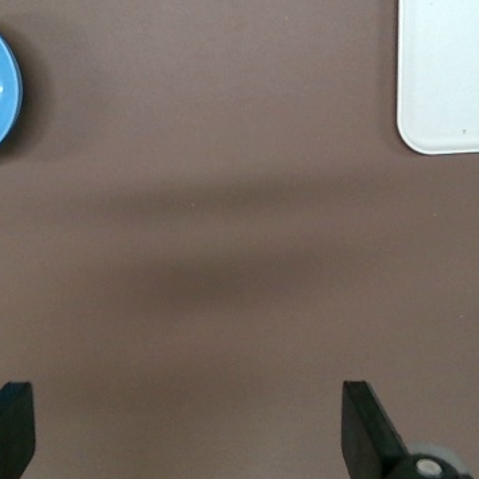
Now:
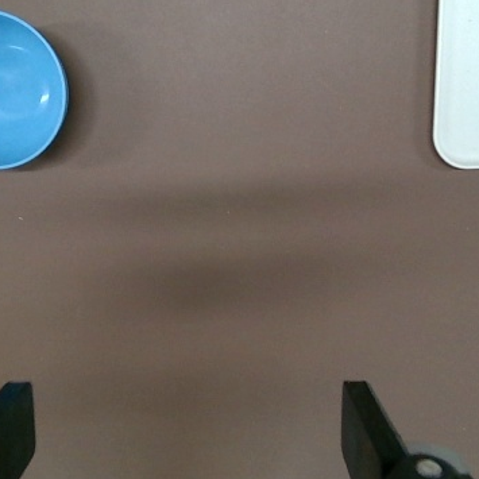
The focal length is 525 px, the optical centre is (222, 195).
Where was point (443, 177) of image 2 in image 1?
[408, 163]
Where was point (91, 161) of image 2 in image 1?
[49, 155]
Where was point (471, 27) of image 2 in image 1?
[432, 10]
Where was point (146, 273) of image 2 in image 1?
[110, 268]
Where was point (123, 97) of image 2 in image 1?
[80, 89]
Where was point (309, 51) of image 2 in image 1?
[269, 38]
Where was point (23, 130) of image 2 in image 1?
out of view
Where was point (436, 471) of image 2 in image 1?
on the gripper
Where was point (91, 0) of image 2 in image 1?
out of view
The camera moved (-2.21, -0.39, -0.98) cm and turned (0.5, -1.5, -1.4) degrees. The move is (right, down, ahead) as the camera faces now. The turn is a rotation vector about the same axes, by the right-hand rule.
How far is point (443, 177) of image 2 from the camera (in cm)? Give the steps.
In image 1: (408, 163)
Lens distortion: small
Without the rotation = (408, 163) rotated by (-0.5, 1.5, 1.4) degrees = (424, 172)
Parallax in x = 424 − 443 = -19 px
Pixels from centre = 424 − 222 = 202 px
Depth = (focal length × move right − pixels from centre × move ahead) / parallax = (525 × (-2.21) − 202 × (-0.98)) / (-19) = (-1160.25 − (-197.96)) / (-19) = -962.29 / (-19) = 50.6 cm
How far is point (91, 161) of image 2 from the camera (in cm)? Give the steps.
In image 1: (49, 155)
Lens distortion: small
Without the rotation = (49, 155) rotated by (-0.5, 1.5, 1.4) degrees = (65, 156)
Parallax in x = 65 − 91 = -26 px
Pixels from centre = 65 − 222 = -157 px
Depth = (focal length × move right − pixels from centre × move ahead) / parallax = (525 × (-2.21) − (-157) × (-0.98)) / (-26) = (-1160.25 − 153.86) / (-26) = -1314.11 / (-26) = 50.5 cm
